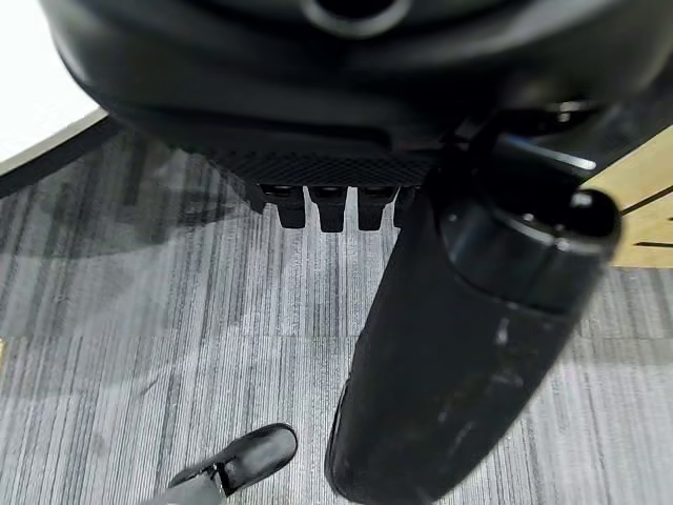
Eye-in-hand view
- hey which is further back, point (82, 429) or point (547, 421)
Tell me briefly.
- Between point (82, 429) and point (547, 421), the more distant from the lens is point (547, 421).
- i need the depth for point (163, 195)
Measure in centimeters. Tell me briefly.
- The z-distance from the camera to point (163, 195) is 64.8cm.
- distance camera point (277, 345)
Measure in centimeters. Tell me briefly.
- The range from the camera to point (277, 345) is 59.1cm.
